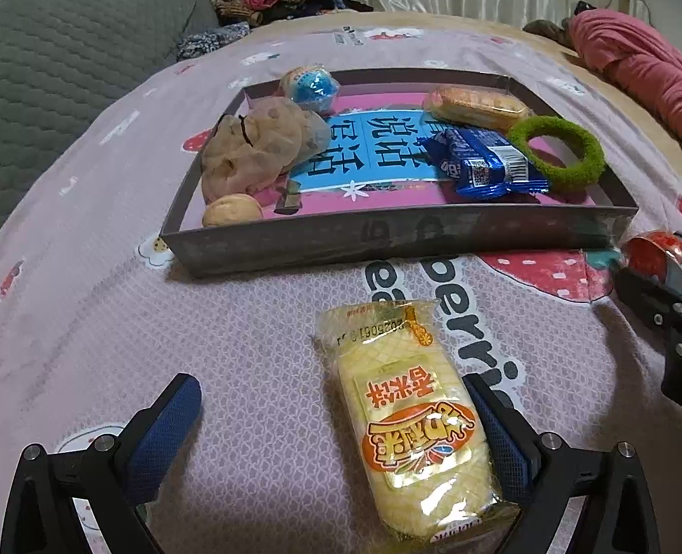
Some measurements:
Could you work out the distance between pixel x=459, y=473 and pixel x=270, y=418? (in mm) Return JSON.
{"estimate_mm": 76}

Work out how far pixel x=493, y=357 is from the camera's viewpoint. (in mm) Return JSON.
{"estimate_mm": 118}

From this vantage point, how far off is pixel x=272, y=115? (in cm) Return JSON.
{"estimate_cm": 18.9}

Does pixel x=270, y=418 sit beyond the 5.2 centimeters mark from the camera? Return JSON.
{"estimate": true}

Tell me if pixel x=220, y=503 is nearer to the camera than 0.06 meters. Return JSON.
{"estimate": false}

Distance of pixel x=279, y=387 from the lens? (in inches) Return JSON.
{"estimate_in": 4.8}

